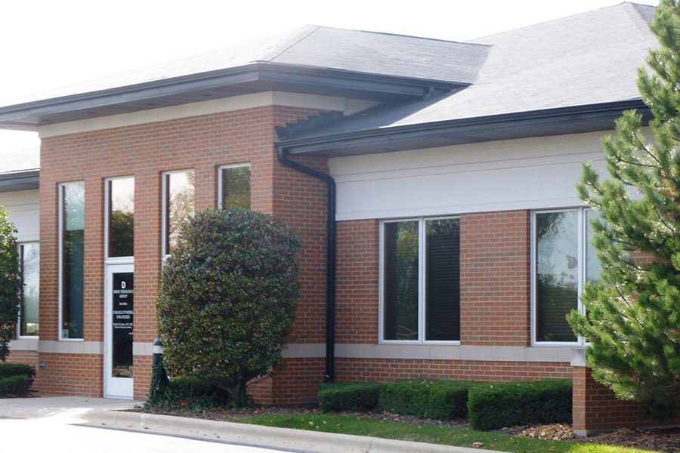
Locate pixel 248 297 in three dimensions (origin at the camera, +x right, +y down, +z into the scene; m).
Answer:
(-1.37, 1.05, 17.56)

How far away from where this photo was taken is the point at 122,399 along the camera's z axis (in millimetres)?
21672

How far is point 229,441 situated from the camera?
15.3 meters

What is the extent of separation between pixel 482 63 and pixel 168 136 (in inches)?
246

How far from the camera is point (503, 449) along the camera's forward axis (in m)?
13.0

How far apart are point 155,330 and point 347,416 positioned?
17.8 ft

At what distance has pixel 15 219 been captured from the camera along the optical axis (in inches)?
1059

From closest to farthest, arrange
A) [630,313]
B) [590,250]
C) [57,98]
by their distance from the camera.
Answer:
[630,313]
[590,250]
[57,98]

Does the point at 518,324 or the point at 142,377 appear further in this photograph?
the point at 142,377

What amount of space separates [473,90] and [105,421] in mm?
8108

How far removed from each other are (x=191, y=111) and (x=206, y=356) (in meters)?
5.09

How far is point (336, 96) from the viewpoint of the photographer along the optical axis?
20.2m

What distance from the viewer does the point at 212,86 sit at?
61.4 feet

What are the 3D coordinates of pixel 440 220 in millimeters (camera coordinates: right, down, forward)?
(1596, -102, 18656)

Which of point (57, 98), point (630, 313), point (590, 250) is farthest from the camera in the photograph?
point (57, 98)

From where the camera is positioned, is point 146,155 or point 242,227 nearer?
point 242,227

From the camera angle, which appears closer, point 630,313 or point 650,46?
point 630,313

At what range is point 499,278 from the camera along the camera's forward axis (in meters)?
17.6

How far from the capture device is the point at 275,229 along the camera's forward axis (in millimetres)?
18203

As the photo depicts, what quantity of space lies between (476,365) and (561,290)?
1.78 m

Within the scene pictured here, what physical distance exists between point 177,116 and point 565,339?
8.04 metres

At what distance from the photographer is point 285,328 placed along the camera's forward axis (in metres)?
18.0

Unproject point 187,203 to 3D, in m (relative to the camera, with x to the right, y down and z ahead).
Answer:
(-2.70, -0.41, 20.94)
